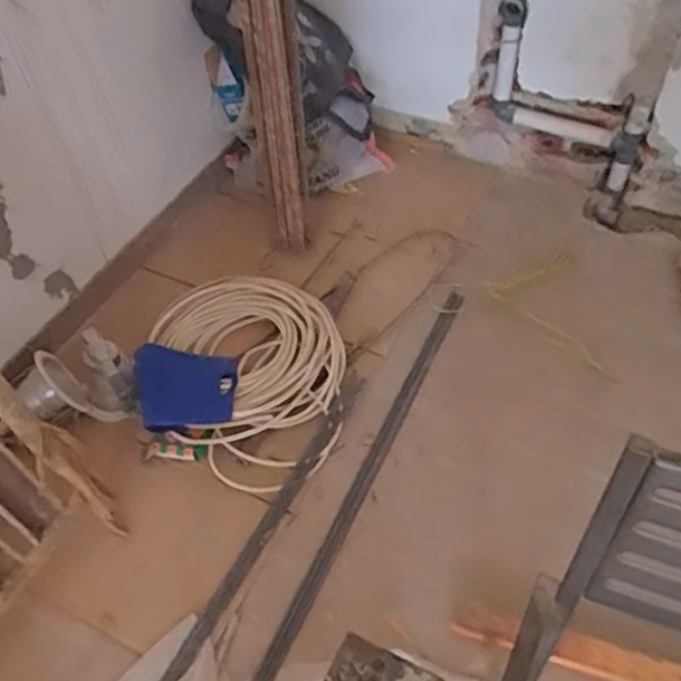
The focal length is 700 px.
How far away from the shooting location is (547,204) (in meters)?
2.120

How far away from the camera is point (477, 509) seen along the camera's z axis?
4.720 ft

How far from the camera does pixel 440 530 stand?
1.406 m

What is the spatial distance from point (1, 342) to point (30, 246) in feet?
0.762

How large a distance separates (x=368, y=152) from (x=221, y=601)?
132.7cm

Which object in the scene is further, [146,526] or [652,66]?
[652,66]

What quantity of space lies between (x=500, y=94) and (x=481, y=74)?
8.1cm

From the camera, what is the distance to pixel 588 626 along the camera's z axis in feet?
4.017

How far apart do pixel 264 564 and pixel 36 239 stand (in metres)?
0.868

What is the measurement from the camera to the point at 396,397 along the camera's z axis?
5.281ft

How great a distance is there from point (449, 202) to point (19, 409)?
5.005 feet

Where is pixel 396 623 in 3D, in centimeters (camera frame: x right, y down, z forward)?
(10.3, 51.9, 128.3)

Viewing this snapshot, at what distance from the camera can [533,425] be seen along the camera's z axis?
1612 millimetres

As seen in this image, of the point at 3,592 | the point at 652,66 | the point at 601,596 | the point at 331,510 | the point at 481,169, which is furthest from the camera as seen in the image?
the point at 481,169

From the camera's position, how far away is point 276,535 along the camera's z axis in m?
1.383

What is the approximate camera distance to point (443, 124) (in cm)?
213.9

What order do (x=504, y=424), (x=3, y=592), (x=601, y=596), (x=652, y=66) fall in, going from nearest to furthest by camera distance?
(x=601, y=596)
(x=3, y=592)
(x=504, y=424)
(x=652, y=66)

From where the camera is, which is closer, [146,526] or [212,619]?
[212,619]

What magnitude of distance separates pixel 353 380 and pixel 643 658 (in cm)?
77.0

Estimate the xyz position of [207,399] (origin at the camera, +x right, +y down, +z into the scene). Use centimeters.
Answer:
(-28.4, 12.5, 149.1)

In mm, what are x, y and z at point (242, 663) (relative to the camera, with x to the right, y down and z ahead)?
(-173, 572, 1239)

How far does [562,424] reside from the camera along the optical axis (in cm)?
161.9
